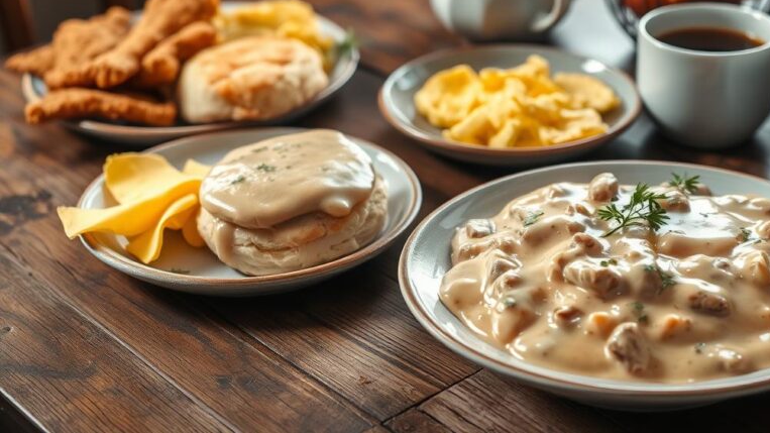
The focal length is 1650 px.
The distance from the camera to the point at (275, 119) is 1193 millimeters.
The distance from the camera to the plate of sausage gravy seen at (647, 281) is 938 millimeters.
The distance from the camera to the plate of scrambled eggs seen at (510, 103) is 1165 millimeters.
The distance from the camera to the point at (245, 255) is 1013 millimeters.
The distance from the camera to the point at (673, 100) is 1170 millimeters.
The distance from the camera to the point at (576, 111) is 1191 millimeters.
